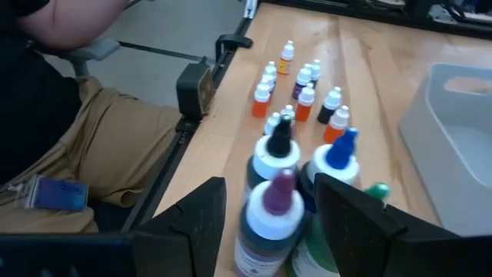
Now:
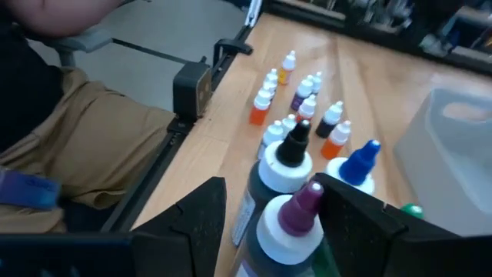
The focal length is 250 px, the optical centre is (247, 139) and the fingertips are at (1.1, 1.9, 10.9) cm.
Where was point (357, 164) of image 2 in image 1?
[340, 150]
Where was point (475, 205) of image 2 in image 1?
[474, 178]
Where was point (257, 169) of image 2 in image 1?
[252, 162]
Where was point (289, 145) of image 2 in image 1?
[276, 139]
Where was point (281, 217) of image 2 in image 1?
[263, 200]
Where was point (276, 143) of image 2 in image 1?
[266, 137]
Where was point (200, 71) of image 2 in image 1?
[200, 71]
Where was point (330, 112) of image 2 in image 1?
[330, 98]
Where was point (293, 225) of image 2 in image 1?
[273, 206]
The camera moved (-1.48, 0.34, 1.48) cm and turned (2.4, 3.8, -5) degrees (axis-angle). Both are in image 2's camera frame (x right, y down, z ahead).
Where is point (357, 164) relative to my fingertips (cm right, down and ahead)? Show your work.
Match in image 1: (340, 150)
Lens distortion: small
Corrected for the turn = (340, 150) rotated by (-2.4, -3.8, 5) degrees = (320, 167)
Parallax in x = 320 - 357 = -37 px
Pixels from centre = 320 - 247 = 73 px
Depth = (focal length * move right - pixels from centre * move ahead) / parallax = (250 * (-1.48) - 73 * 1.48) / (-37) = (-370 - 108.04) / (-37) = -478.04 / (-37) = 12.9 cm
Right of the camera = (x - centre x) * depth / focal length = (357 - 247) * 12.9 / 250 = 5.7 cm
Down from the camera = (y - centre y) * depth / focal length = (164 - 139) * 12.9 / 250 = 1.3 cm
Offset = (right, down, depth) - fingertips = (5.7, 1.3, 12.9) - (1.1, 1.9, 10.9) = (4.6, -0.6, 2.0) cm
Between the fingers? no
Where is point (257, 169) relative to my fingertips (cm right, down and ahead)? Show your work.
Match in image 1: (252, 162)
Lens distortion: small
Corrected for the turn = (252, 162) rotated by (-2.4, -3.8, 5) degrees = (233, 172)
Parallax in x = 233 - 257 = -24 px
Pixels from centre = 233 - 247 = -14 px
Depth = (focal length * move right - pixels from centre * move ahead) / parallax = (250 * (-1.48) - (-14) * 1.48) / (-24) = (-370 - (-20.72)) / (-24) = -349.28 / (-24) = 14.6 cm
Right of the camera = (x - centre x) * depth / focal length = (257 - 247) * 14.6 / 250 = 0.6 cm
Down from the camera = (y - centre y) * depth / focal length = (169 - 139) * 14.6 / 250 = 1.8 cm
Offset = (right, down, depth) - fingertips = (0.6, 1.8, 14.6) - (1.1, 1.9, 10.9) = (-0.5, -0.1, 3.7) cm
Between the fingers? no
